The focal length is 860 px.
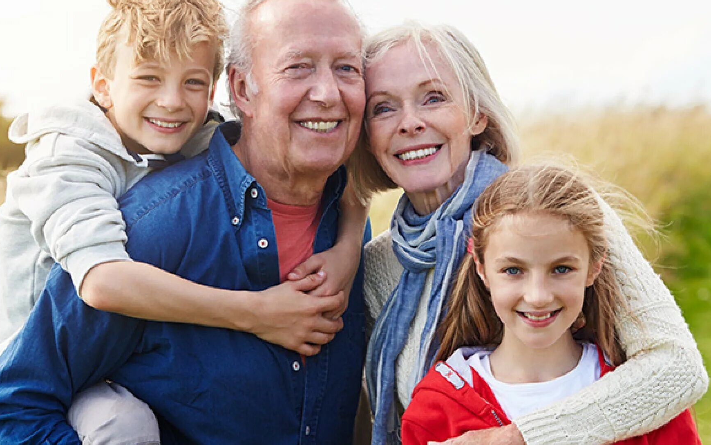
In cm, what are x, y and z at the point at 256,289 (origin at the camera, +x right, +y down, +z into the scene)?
(-31, 21, 272)

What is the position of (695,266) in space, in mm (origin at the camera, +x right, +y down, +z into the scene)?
(3510, 460, 8965)

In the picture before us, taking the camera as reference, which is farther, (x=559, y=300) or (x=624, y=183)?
(x=624, y=183)

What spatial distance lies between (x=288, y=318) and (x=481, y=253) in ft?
2.02

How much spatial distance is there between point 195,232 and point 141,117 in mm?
451

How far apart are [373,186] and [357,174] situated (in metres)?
0.07

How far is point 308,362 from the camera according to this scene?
275cm

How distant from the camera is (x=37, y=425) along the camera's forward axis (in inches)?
95.9

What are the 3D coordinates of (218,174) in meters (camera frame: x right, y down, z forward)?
(-0.44, -0.15, 2.74)

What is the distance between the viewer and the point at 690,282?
883cm

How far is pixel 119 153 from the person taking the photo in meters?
2.69

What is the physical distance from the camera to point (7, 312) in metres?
2.67

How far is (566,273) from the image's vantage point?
7.78ft

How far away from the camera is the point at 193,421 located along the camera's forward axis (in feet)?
8.52

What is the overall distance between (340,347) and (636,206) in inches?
43.0

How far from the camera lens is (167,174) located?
9.01ft

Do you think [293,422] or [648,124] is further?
[648,124]

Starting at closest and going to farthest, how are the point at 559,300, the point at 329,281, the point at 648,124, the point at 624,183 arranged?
the point at 559,300
the point at 329,281
the point at 624,183
the point at 648,124

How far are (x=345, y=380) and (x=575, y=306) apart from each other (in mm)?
875

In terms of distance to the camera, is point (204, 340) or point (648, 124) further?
point (648, 124)

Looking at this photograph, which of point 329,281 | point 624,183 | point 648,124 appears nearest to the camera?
point 329,281

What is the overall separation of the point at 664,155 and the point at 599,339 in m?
7.83

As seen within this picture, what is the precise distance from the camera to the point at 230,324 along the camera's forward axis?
8.39ft
